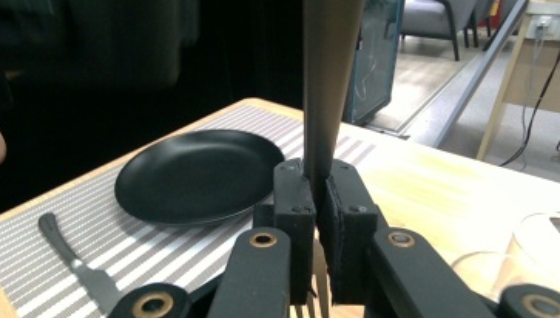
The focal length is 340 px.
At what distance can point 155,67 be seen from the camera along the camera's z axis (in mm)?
72

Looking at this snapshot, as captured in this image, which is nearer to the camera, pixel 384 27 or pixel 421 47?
pixel 384 27

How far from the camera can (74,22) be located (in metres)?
0.064

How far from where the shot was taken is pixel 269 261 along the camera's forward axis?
0.063 meters

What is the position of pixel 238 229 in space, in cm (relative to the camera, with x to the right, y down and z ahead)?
(-4.6, 7.8, 37.0)

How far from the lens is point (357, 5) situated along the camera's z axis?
1.98 inches

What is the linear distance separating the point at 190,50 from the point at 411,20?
2.344 metres

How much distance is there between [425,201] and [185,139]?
0.342 metres

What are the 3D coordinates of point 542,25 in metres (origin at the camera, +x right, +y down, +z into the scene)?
(0.954, -0.485, 1.209)

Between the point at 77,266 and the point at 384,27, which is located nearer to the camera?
the point at 77,266

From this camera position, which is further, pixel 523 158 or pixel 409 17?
pixel 409 17

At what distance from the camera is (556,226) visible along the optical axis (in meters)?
0.247

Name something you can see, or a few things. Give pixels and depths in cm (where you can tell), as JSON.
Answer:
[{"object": "knife", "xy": [77, 272], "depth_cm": 32.5}, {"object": "fork", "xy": [321, 98]}]

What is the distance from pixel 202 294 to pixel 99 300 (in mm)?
293

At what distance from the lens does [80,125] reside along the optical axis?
1.086 metres

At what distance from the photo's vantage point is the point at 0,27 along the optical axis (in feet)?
0.206

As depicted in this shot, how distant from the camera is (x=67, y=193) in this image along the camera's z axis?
0.439 meters

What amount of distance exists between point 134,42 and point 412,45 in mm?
3846
